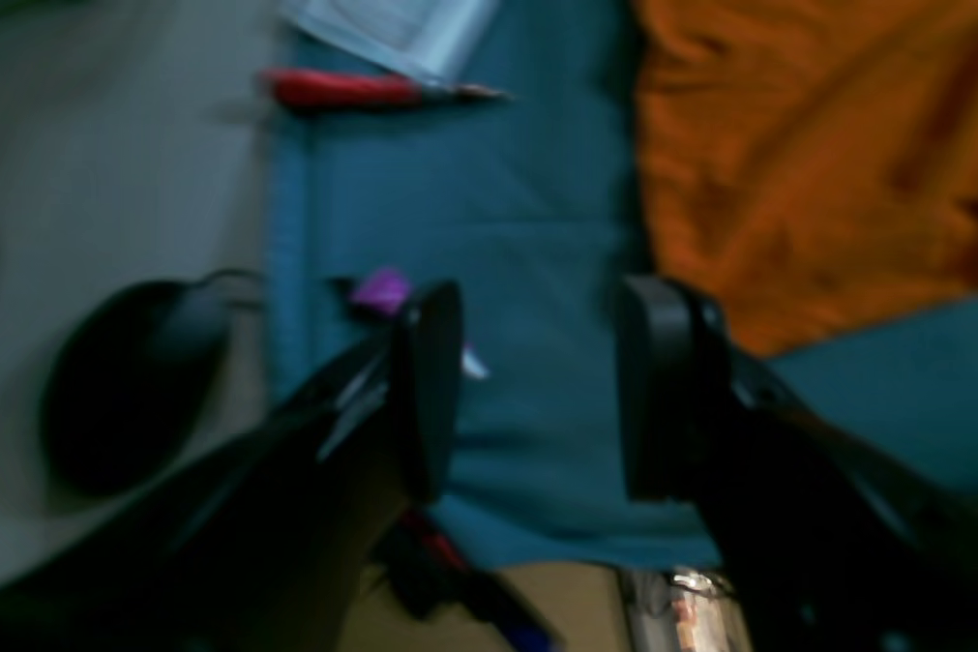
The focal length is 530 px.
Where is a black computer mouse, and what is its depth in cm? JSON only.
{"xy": [134, 377], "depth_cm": 25.5}
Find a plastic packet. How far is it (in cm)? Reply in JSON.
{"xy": [400, 30], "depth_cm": 31.6}
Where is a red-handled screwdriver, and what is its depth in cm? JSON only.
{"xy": [362, 89], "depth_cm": 30.0}
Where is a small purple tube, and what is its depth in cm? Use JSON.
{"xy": [381, 291], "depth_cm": 27.9}
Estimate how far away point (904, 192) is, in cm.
31.2
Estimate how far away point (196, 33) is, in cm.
31.9
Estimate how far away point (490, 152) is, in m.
0.310
